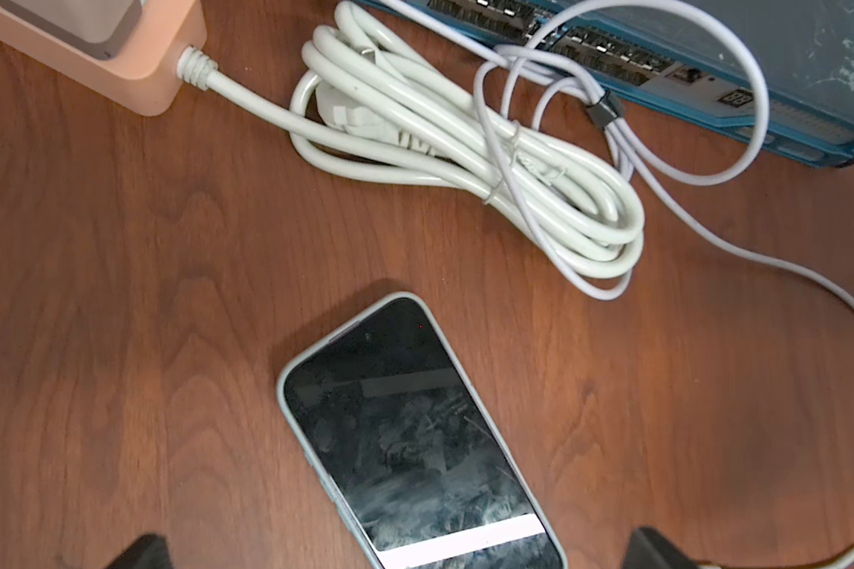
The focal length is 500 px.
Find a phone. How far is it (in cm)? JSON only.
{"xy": [406, 449], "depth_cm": 21.3}
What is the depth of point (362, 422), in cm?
20.9
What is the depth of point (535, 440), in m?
0.240
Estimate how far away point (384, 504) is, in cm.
20.9
